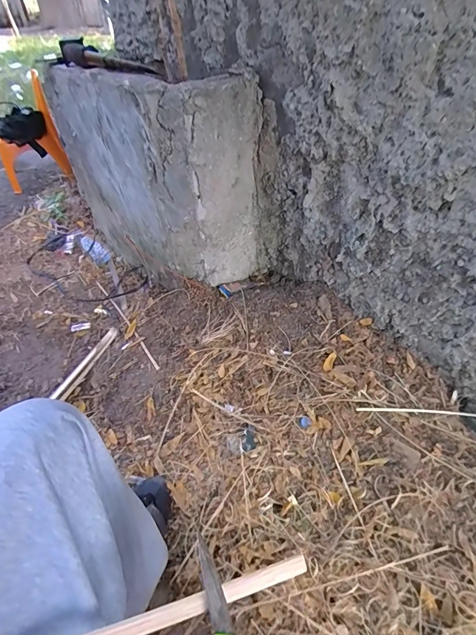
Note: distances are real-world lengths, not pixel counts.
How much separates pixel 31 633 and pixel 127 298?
3.078 feet

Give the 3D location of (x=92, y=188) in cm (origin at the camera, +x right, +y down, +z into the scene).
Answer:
(-51.0, -45.1, 125.0)

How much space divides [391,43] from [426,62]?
7.2 cm

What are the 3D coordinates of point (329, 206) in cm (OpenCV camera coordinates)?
(22.8, -27.5, 88.4)

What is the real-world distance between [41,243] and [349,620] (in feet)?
4.88

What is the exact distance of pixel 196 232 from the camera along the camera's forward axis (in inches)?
37.55

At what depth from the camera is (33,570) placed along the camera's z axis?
1.125 ft

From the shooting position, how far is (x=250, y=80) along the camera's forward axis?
83.3 centimetres

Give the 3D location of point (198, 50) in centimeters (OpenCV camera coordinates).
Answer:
(-10.5, -70.9, 94.5)

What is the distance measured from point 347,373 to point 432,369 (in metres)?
0.21

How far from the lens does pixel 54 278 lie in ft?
4.22

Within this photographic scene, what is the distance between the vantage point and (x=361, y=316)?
0.98 meters

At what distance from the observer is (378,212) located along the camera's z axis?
0.79 meters

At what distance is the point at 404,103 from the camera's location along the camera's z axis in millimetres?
647

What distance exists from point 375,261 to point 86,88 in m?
0.91

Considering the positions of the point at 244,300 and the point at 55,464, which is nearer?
the point at 55,464

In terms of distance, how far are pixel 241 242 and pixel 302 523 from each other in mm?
736

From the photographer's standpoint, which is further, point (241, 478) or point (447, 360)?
point (447, 360)

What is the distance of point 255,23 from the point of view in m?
0.79

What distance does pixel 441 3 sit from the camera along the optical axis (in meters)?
0.55

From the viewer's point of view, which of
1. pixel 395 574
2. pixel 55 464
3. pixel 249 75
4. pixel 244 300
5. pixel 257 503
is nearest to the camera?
pixel 55 464

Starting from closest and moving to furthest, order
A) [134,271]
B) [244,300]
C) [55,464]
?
[55,464] → [244,300] → [134,271]

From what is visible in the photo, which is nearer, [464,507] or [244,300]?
[464,507]
